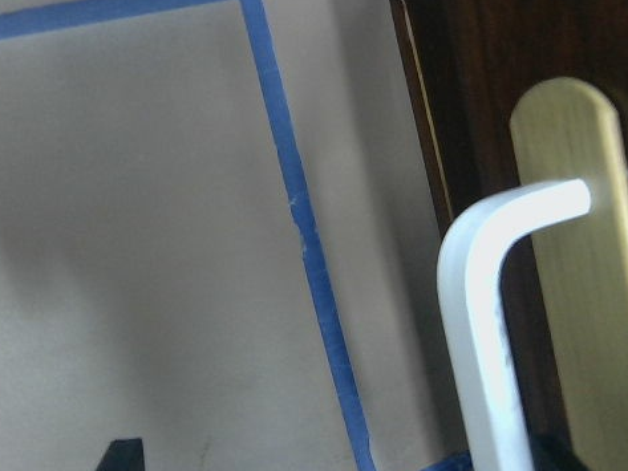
Q: Who's closer to the camera, the spot at pixel (88, 230) or the spot at pixel (566, 114)? Use a full sentence.
A: Of the spot at pixel (88, 230) and the spot at pixel (566, 114), the shallower in depth is the spot at pixel (566, 114).
Q: between the spot at pixel (163, 108) and the spot at pixel (437, 309) which is further from camera
Use a full sentence.
A: Depth comparison of the spot at pixel (163, 108) and the spot at pixel (437, 309): the farther is the spot at pixel (437, 309).
Q: Please report the distance between the lens and the spot at pixel (122, 28). A rough figure will do. Use a full sentence.
A: The range from the camera to the spot at pixel (122, 28) is 25 centimeters.
Q: Does the spot at pixel (283, 262) fall at a range of less than 13 centimeters from the camera?
A: no
Q: Roughly how far is the spot at pixel (566, 114) from the spot at pixel (88, 230) in the actual scene? A rough figure will do. Use a full sentence.
A: Measured in 3D, the distance from the spot at pixel (566, 114) to the spot at pixel (88, 230) is 19 centimeters.
